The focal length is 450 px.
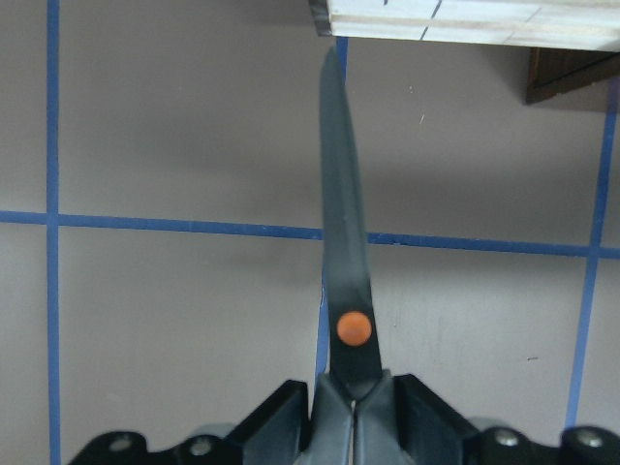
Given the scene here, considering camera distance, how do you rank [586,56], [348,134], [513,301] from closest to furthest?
1. [348,134]
2. [586,56]
3. [513,301]

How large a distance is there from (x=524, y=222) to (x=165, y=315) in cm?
33.1

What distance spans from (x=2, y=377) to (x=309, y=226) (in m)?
0.310

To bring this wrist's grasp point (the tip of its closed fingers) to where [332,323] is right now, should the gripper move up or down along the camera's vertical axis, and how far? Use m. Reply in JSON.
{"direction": "up", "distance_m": 0.028}

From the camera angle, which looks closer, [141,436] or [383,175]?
[141,436]

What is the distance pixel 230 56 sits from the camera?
37.5 centimetres

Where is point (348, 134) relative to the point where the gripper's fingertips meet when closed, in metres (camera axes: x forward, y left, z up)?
(0.025, -0.002, 0.099)

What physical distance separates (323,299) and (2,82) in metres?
0.328

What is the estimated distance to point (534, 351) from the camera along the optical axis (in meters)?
0.415

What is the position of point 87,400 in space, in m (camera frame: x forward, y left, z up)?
(0.408, 0.207, -0.154)

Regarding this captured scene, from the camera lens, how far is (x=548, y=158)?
39.3 cm

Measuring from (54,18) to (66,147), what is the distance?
10.5 cm

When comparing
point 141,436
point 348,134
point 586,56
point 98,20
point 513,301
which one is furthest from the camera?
point 513,301

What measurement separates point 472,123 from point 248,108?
0.193 metres

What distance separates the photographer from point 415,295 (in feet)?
1.328

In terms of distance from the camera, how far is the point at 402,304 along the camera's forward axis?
40.5 cm

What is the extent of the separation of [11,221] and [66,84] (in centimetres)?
12.7

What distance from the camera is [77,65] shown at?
1.220 ft

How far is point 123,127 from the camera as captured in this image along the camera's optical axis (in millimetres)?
379

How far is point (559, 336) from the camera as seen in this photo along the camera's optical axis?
414mm

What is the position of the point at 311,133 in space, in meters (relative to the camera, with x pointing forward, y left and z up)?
(0.384, 0.002, 0.085)

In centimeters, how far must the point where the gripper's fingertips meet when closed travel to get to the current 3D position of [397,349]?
26.3

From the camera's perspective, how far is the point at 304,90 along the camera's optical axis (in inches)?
14.95

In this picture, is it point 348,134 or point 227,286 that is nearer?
point 348,134

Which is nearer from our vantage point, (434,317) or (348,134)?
(348,134)

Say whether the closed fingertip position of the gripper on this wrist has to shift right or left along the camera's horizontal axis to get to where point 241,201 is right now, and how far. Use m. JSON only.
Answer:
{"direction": "left", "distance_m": 0.075}

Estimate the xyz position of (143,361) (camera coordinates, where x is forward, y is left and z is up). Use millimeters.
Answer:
(405, 154, -118)
